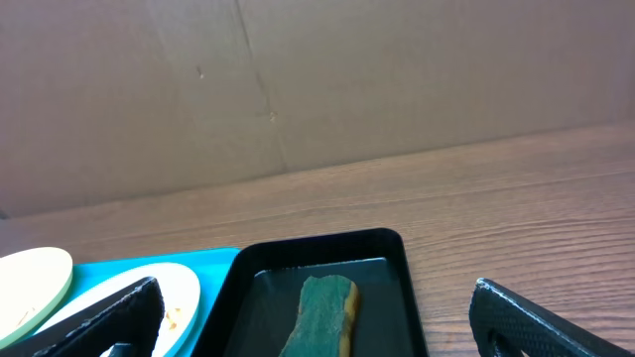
1. Is the sponge right of the gripper or left of it?
Options: right | left
right
2. Identify whether the black tray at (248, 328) is left or right of the gripper in the image.
Options: right | left
left
3. In the direction the gripper is pointing, how far off is the sponge?
Options: 15.4 centimetres | 9.0 centimetres
15.4 centimetres
4. What lateral offset do the fingertips have to make up to be aligned with the plate at (177, 279)?
Options: 16.8 centimetres to the right | 16.8 centimetres to the left
16.8 centimetres to the left
5. Looking down the gripper's axis, how far ahead of the tips is the plate at (177, 279)?
Options: 13.2 centimetres | 22.9 centimetres | 39.7 centimetres
22.9 centimetres
